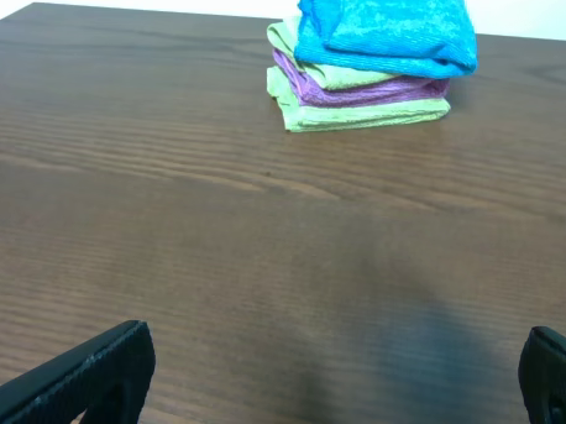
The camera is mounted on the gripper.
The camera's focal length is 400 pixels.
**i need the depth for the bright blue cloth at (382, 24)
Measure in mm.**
about 326 millimeters

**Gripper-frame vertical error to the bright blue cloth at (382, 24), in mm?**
up: 59 millimeters

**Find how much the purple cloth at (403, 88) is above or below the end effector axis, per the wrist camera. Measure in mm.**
up: 6 millimeters

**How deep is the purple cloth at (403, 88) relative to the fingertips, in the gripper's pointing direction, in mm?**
about 296 millimeters

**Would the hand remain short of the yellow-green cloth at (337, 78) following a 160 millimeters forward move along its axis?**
yep

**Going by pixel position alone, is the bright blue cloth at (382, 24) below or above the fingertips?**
above

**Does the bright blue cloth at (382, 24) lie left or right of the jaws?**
right

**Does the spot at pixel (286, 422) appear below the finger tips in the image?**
yep

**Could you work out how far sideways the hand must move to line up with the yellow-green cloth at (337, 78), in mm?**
right: 3 millimeters

